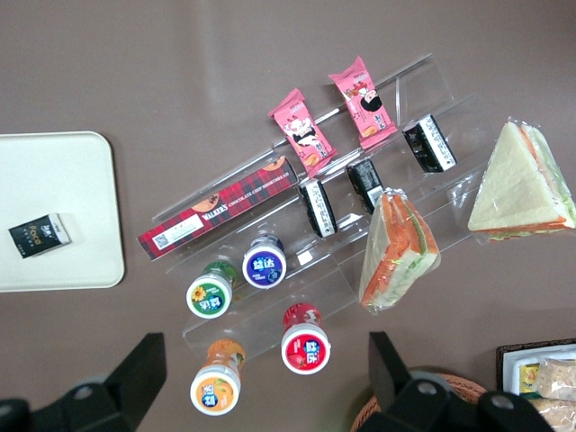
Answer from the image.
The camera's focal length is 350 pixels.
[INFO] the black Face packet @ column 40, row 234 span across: 53 mm.
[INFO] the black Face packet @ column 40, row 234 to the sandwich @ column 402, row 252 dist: 555 mm.
